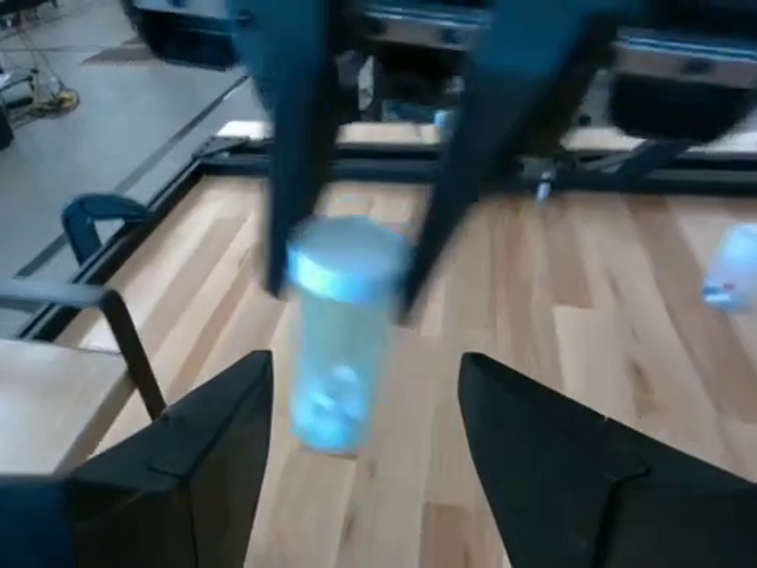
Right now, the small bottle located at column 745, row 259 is four hundred eight millimetres from the gripper tips.
